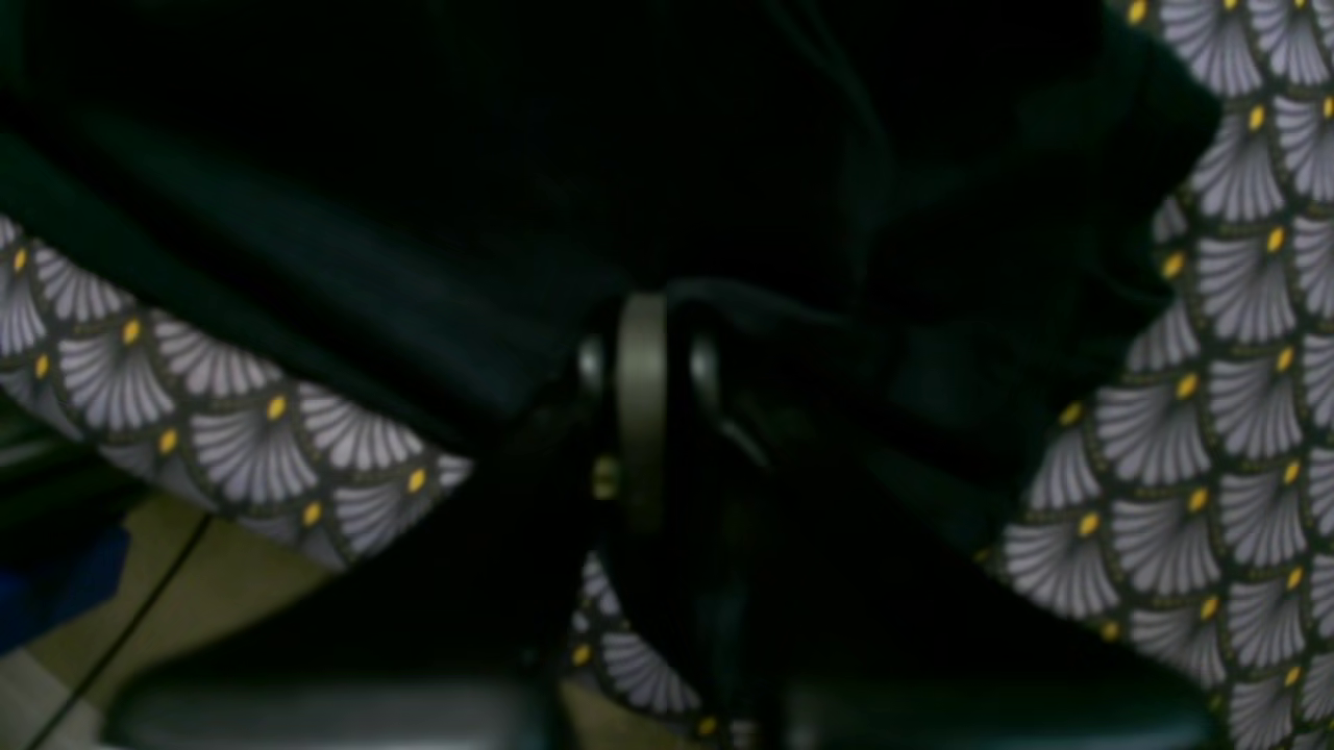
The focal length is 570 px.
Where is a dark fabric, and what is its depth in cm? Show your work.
Location: (396, 180)
Edges: (97, 272), (1157, 272)
Apparent size = 1157 - 97 = 1060 px
Physical size ≈ 24.1 cm
Depth = focal length × physical size / apparent size = 570 × 24.1 / 1060 = 13.0 cm
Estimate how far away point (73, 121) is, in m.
0.13
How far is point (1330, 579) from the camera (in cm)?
14.0
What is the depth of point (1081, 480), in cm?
13.6
